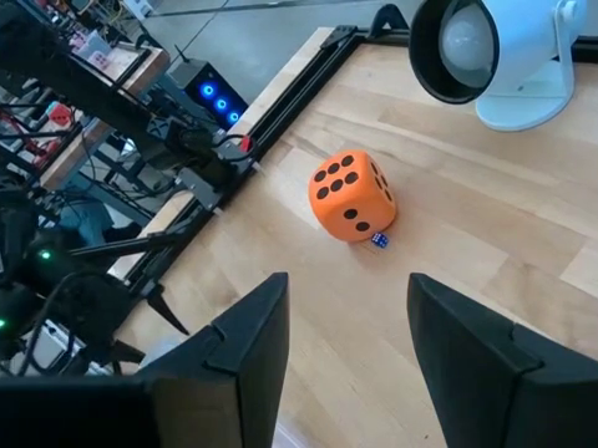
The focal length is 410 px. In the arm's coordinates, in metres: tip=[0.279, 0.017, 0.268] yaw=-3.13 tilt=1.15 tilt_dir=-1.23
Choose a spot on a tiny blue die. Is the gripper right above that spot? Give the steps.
Tiny blue die: pixel (379, 239)
Where the gripper would land: below the picture
Gap right in the picture ≈ -0.116 m
Gap up in the picture ≈ 0.232 m
Picture right, in the arm's axes = (cos(yaw), sin(yaw)) = (cos(-3.13), sin(-3.13)) = (-1.000, -0.012)
Picture up, in the arm's axes = (-sin(yaw), cos(yaw)) = (0.012, -1.000)
Move = gap right × picture right + gap up × picture up = -0.116 × (-1.000, -0.012) + 0.232 × (0.012, -1.000) = (0.119, -0.231) m
Goal = tip + move = (0.279, 0.017) + (0.119, -0.231) = (0.398, -0.214) m
Distance to move = √(0.119² + (-0.231)²) = 0.260 m
Lined up (within 0.02 m)? 0.260 ≥ 0.02, so no
